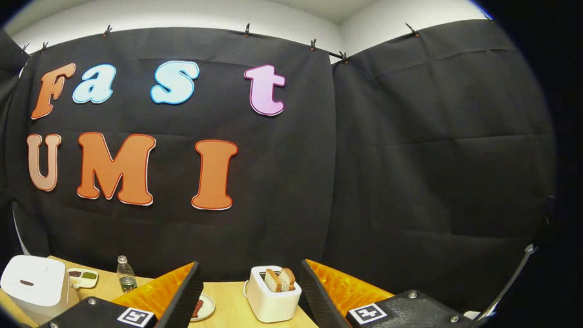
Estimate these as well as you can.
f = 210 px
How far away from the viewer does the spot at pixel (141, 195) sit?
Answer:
about 24.6 inches
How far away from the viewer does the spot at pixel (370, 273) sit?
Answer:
about 27.0 inches
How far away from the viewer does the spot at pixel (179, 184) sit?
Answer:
about 27.5 inches
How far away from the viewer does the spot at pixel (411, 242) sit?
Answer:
about 23.8 inches
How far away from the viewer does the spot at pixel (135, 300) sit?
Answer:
about 2.4 inches
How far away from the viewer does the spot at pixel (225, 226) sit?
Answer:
about 30.3 inches
